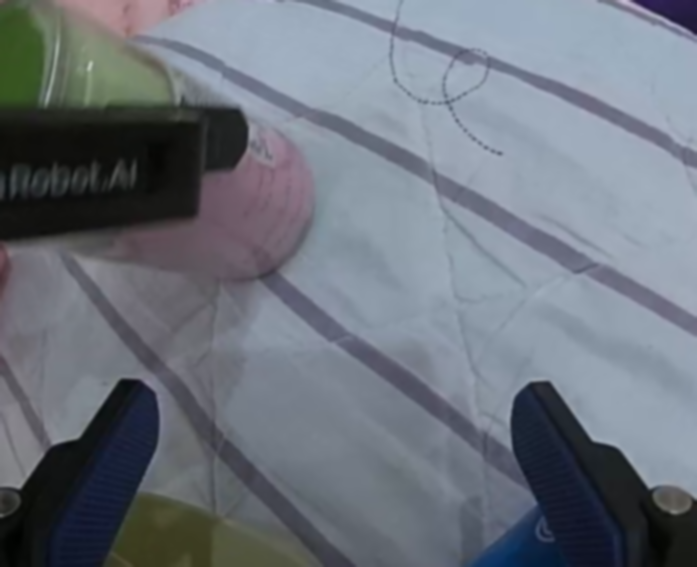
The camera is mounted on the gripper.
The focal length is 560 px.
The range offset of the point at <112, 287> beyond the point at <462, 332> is 5.9 cm.
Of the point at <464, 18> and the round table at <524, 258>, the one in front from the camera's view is the round table at <524, 258>.
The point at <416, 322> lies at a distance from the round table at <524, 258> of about 4.3 cm.
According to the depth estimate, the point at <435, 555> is 15.7 cm from the camera.
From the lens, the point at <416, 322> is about 19.0 cm away.
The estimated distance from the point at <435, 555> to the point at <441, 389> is 5.4 cm.
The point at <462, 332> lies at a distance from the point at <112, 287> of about 15.8 cm.
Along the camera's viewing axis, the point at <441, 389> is 17.8 cm out.
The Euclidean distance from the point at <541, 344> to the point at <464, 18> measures 15.8 cm.
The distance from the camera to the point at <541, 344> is 17.2 cm.
